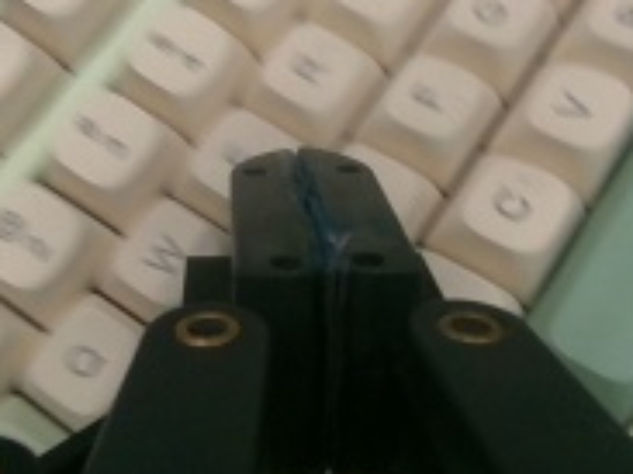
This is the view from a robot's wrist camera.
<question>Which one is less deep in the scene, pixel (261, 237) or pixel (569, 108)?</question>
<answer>Pixel (261, 237) is closest.</answer>
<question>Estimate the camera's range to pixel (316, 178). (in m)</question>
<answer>It's roughly 0.098 m from the lens.</answer>
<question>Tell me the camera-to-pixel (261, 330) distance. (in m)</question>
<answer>Close to 0.077 m.</answer>
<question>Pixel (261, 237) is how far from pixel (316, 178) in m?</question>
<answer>About 0.014 m, straight-line.</answer>
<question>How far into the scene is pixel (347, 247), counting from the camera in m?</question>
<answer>The camera is 0.085 m from pixel (347, 247).</answer>
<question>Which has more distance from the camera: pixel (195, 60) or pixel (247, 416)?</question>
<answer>I'd go with pixel (195, 60).</answer>
